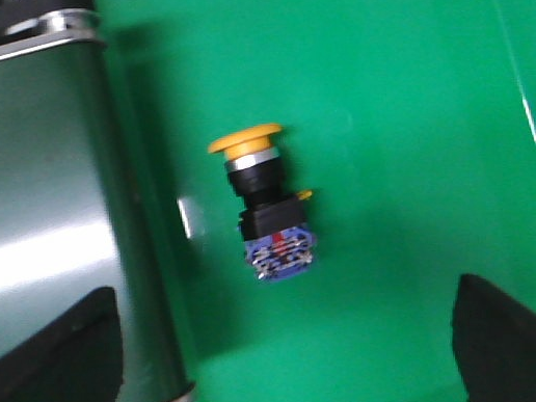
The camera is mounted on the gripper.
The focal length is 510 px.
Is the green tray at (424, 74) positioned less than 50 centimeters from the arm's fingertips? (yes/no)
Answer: Yes.
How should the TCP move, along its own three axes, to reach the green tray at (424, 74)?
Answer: Right: 7.8 centimeters; up: 2.4 centimeters; forward: 20.8 centimeters.
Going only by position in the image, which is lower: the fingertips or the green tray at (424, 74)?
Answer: The fingertips.
